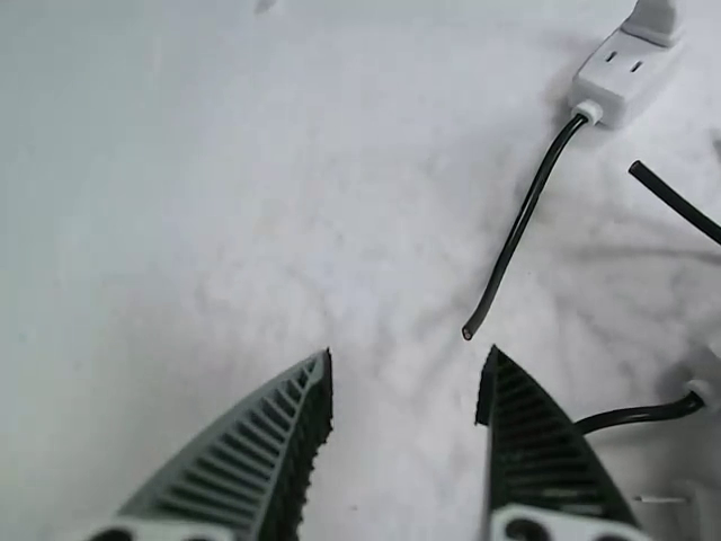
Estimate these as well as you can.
> What distance is the two-slot outlet socket at pixel [622, 70] from the camera at? Roughly is fine. Spell it out.
twenty centimetres
> Work out how far the spot at [206, 23] is from the camera's viewpoint. Roughly is fine. Spell it out.
twenty-seven centimetres
> Which is more close to camera, the spot at [630, 425] or the spot at [450, 90]?
the spot at [630, 425]
> Give me the depth of the spot at [366, 512]. Roughly is fine. Spell it out.
seventeen centimetres
